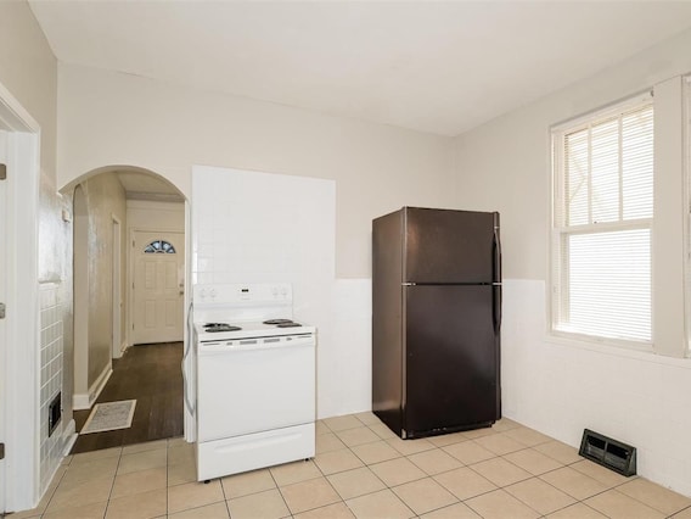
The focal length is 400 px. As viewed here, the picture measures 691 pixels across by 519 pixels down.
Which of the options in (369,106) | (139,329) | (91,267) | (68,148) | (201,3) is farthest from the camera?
(139,329)

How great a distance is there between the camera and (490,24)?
220cm

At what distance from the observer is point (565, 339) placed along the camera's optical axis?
285 centimetres

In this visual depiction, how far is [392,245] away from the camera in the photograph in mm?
3160

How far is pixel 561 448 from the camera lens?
9.03 feet

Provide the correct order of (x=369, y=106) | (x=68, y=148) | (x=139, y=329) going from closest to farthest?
(x=68, y=148) → (x=369, y=106) → (x=139, y=329)

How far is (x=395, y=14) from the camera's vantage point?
6.98ft

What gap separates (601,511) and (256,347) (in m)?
2.10

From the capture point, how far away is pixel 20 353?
84.0 inches

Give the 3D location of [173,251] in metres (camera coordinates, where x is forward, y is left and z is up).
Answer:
(7.28, 3.09, 0.14)

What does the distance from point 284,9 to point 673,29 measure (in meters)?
2.19

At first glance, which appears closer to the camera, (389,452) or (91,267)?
(389,452)

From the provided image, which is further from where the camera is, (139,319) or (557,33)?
(139,319)

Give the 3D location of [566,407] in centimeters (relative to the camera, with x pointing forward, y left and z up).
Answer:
(283, -161, -107)

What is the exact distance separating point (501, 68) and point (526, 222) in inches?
47.0

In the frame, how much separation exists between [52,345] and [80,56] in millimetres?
1862

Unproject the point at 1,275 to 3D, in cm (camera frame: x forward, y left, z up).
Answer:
(211, 176, -8)

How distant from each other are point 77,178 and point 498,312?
322 centimetres

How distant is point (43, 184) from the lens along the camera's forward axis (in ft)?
7.75

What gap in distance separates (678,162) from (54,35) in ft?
12.2

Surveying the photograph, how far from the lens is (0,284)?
211cm

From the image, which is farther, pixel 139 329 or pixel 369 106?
pixel 139 329

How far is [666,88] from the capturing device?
2.28m
